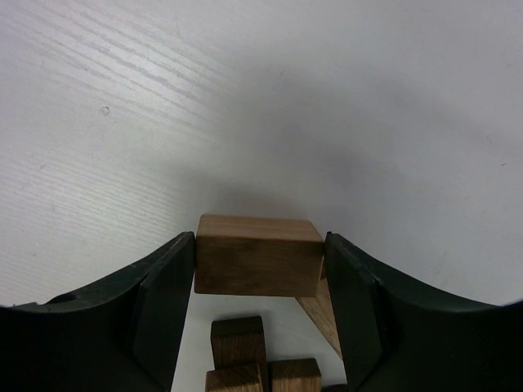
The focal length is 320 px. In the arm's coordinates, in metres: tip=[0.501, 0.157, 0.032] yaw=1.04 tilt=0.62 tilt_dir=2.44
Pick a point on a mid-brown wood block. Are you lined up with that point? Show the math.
Mid-brown wood block: at (248, 256)
Where the gripper would land if lowered vertically: (258, 239)
Error right in the picture ≈ -0.005 m
Error up in the picture ≈ -0.007 m
Picture right, in the arm's axes = (cos(yaw), sin(yaw)) = (cos(1.04), sin(1.04)) = (0.506, 0.862)
Picture up, in the arm's axes = (-sin(yaw), cos(yaw)) = (-0.862, 0.506)
Move = error right × picture right + error up × picture up = -0.005 × (0.506, 0.862) + (-0.007) × (-0.862, 0.506) = (0.004, -0.008) m
Goal = tip + move = (0.501, 0.157) + (0.004, -0.008) = (0.505, 0.149) m
Distance to move = √(0.004² + (-0.008)²) = 0.009 m
Lined up (within 0.02 m)? 0.009 < 0.02, so yes
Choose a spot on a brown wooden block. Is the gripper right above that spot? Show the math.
Brown wooden block: at (240, 379)
Where the gripper would land if lowered vertically: (258, 239)
Error right in the picture ≈ -0.011 m
Error up in the picture ≈ -0.080 m
Picture right, in the arm's axes = (cos(yaw), sin(yaw)) = (cos(1.04), sin(1.04)) = (0.506, 0.862)
Picture up, in the arm's axes = (-sin(yaw), cos(yaw)) = (-0.862, 0.506)
Move = error right × picture right + error up × picture up = -0.011 × (0.506, 0.862) + (-0.080) × (-0.862, 0.506) = (0.063, -0.050) m
Goal = tip + move = (0.501, 0.157) + (0.063, -0.050) = (0.564, 0.107) m
Distance to move = √(0.063² + (-0.050)²) = 0.080 m
Lined up (within 0.02 m)? 0.080 ≥ 0.02, so no
